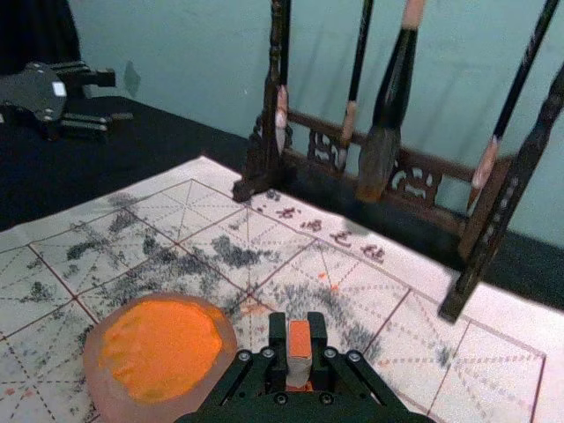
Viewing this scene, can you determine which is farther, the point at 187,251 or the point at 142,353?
the point at 187,251

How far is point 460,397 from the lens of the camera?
0.722ft

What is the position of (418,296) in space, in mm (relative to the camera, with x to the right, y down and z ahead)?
(117, 72, 293)

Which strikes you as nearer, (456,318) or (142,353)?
(142,353)

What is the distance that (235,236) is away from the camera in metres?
0.356

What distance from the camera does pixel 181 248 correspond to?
336mm

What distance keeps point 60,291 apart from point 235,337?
158mm

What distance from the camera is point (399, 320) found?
0.885 ft

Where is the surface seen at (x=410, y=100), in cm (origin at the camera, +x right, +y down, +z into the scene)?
(15.3, -13.1, 40.4)

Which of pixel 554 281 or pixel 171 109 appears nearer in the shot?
pixel 554 281

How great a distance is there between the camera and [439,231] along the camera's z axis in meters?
0.373

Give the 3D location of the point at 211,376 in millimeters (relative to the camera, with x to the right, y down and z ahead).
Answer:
(-42, 100, 209)

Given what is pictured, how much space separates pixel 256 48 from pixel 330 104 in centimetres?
14.5

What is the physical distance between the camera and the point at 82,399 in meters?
0.212

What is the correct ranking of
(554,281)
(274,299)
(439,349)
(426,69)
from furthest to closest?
(426,69), (554,281), (274,299), (439,349)

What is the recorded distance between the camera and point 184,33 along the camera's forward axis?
0.589 metres

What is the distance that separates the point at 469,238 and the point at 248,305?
0.612 feet

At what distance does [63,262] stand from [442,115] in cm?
41.6

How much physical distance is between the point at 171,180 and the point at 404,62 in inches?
12.30

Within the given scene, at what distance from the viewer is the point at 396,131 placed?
279 mm

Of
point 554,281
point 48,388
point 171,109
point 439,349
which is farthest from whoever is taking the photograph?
point 171,109

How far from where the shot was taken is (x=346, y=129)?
0.317m

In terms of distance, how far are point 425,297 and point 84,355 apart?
0.260 metres
